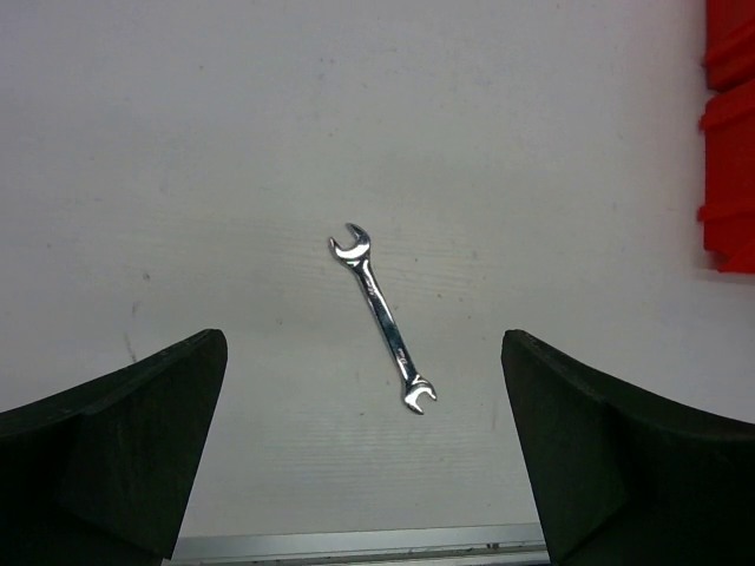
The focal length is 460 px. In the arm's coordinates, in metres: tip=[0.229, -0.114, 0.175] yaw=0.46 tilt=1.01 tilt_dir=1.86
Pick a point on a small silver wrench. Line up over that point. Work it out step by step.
Small silver wrench: at (355, 258)
Going straight down, the gripper lands at: (305, 338)
Offset right in the image ≈ 0.035 m
Offset up in the image ≈ 0.057 m
Image right, in the arm's axes = (cos(yaw), sin(yaw)) = (cos(0.46), sin(0.46)) = (0.896, 0.444)
Image up, in the arm's axes = (-sin(yaw), cos(yaw)) = (-0.444, 0.896)
Move = offset right · image right + offset up · image up = 0.035 · (0.896, 0.444) + 0.057 · (-0.444, 0.896) = (0.006, 0.067) m
New position = tip + move = (0.229, -0.114) + (0.006, 0.067) = (0.235, -0.047) m
Length of the move = √(0.006² + 0.067²) = 0.067 m
Lined up before moving (within 0.02 m)? 0.067 ≥ 0.02, so no
